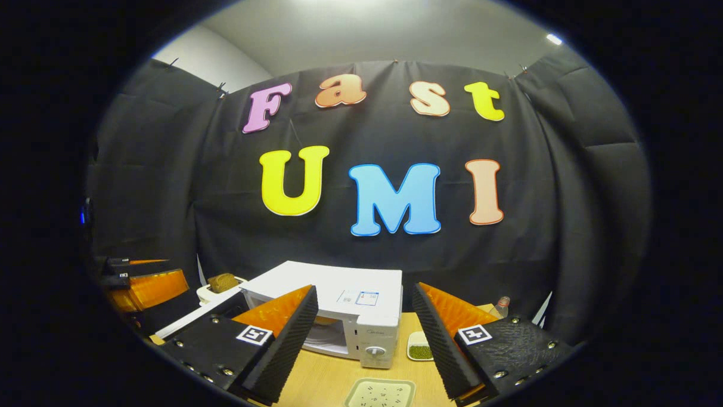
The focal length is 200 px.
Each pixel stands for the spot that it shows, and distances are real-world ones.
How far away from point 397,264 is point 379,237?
13.3 cm

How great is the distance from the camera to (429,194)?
64.4 centimetres

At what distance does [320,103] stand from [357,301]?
83.2cm

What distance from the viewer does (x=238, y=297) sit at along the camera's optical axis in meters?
0.350

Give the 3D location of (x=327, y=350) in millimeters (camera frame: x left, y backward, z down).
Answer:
(91, -344, 424)

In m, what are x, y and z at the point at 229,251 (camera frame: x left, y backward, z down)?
(0.660, -0.757, 0.265)

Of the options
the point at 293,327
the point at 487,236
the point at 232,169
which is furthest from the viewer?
the point at 232,169

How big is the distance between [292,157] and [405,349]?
86.4 centimetres

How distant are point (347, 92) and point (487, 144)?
0.635 m

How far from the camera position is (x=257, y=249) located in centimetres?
73.4

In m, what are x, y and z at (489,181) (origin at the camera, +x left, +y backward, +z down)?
(-0.484, -0.599, -0.100)

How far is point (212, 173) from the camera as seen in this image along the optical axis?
76.9cm

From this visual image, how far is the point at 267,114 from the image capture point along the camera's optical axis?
2.476ft

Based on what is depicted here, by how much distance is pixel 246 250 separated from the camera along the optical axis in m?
0.744

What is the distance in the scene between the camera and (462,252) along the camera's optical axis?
0.615m

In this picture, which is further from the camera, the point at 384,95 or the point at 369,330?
the point at 384,95

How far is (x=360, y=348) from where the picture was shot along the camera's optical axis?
0.942ft

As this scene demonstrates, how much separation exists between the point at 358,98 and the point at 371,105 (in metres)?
0.072

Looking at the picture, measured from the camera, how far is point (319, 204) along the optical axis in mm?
702

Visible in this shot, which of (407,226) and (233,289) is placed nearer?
(233,289)

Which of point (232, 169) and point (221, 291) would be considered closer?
point (221, 291)

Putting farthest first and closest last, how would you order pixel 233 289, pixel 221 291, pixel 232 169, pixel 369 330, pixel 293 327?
pixel 232 169 > pixel 221 291 > pixel 233 289 > pixel 369 330 > pixel 293 327

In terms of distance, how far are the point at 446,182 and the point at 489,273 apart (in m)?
0.453
